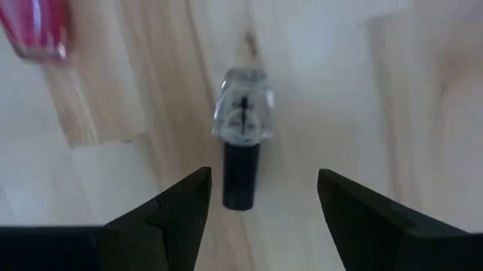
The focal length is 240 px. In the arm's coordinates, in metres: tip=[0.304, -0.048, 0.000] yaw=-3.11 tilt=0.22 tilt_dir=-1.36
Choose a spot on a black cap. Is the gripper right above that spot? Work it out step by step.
Black cap: at (240, 177)
Spot straight below the gripper: (263, 170)
Error right in the image ≈ -0.010 m
Error up in the image ≈ -0.001 m
Image right, in the arm's axes = (cos(yaw), sin(yaw)) = (cos(-3.11), sin(-3.11)) = (-1.000, -0.032)
Image up, in the arm's axes = (-sin(yaw), cos(yaw)) = (0.032, -1.000)
Move = error right × image right + error up × image up = -0.010 × (-1.000, -0.032) + (-0.001) × (0.032, -1.000) = (0.010, 0.001) m
Target = tip + move = (0.304, -0.048) + (0.010, 0.001) = (0.314, -0.047) m
Length of the move = √(0.010² + 0.001²) = 0.010 m
Lined up (within 0.02 m)? 0.010 < 0.02, so yes
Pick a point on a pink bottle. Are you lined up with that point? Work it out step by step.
Pink bottle: at (38, 27)
Spot straight below the gripper: (263, 170)
Error right in the image ≈ -0.096 m
Error up in the image ≈ 0.064 m
Image right, in the arm's axes = (cos(yaw), sin(yaw)) = (cos(-3.11), sin(-3.11)) = (-1.000, -0.032)
Image up, in the arm's axes = (-sin(yaw), cos(yaw)) = (0.032, -1.000)
Move = error right × image right + error up × image up = -0.096 × (-1.000, -0.032) + 0.064 × (0.032, -1.000) = (0.098, -0.061) m
Target = tip + move = (0.304, -0.048) + (0.098, -0.061) = (0.402, -0.109) m
Length of the move = √(0.098² + (-0.061)²) = 0.115 m
Lined up (within 0.02 m)? 0.115 ≥ 0.02, so no
